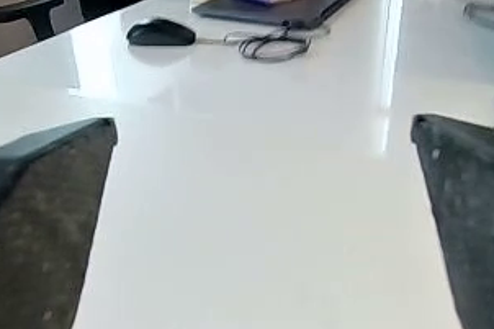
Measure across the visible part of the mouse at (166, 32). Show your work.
True size ≈ 9.8 cm
Opposite edges: (130, 31), (195, 33)
Size in pixels = sqrt((195 - 130)^2 + (33 - 31)^2) = 65 px
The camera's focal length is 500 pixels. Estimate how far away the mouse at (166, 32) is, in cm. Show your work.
Depth = focal length * true size / size in pixels = 500 * 9.8 / 65 = 75.4 cm
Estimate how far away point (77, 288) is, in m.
0.084
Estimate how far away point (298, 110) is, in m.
0.558
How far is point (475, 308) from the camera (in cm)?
7.8
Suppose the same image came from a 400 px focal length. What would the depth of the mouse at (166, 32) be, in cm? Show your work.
Depth = focal length * true size / size in pixels = 400 * 9.8 / 65 = 60.3 cm
